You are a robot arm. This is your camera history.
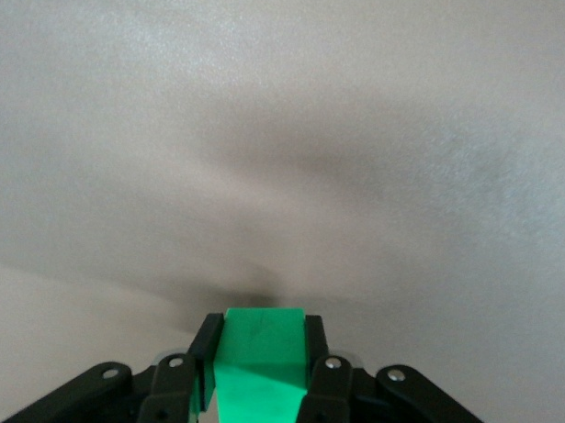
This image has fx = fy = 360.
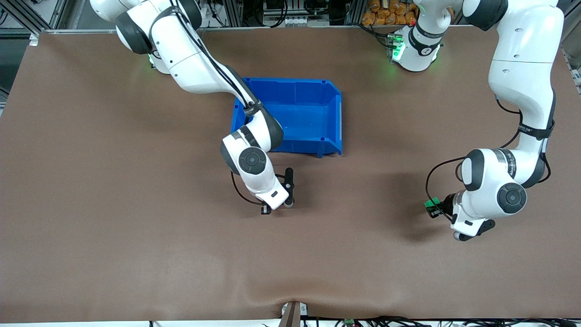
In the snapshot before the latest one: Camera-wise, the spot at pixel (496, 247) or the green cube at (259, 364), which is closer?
I'd say the green cube at (259, 364).
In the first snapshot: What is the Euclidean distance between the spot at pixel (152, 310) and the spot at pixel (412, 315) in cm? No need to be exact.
Roughly 13 centimetres in a straight line.
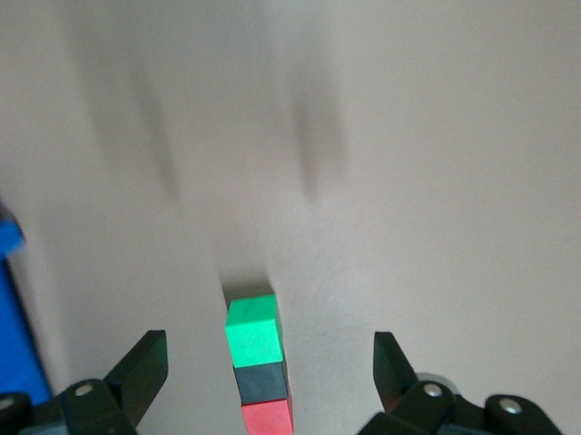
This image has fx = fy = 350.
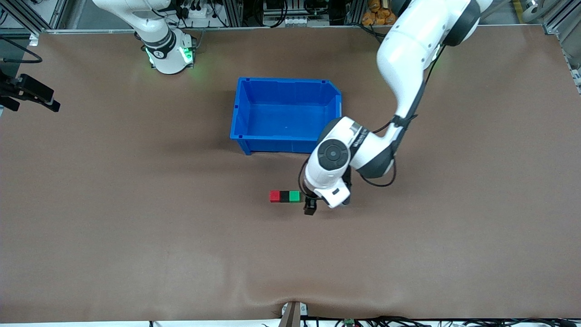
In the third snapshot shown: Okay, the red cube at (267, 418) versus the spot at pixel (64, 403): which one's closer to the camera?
The spot at pixel (64, 403), by the look of it.
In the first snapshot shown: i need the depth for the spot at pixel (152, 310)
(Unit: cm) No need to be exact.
The camera is 19 centimetres from the spot at pixel (152, 310).
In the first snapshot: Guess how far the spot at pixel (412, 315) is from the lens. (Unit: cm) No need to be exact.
Around 18 centimetres.
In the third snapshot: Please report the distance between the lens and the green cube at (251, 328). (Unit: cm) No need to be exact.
That's 22 centimetres.
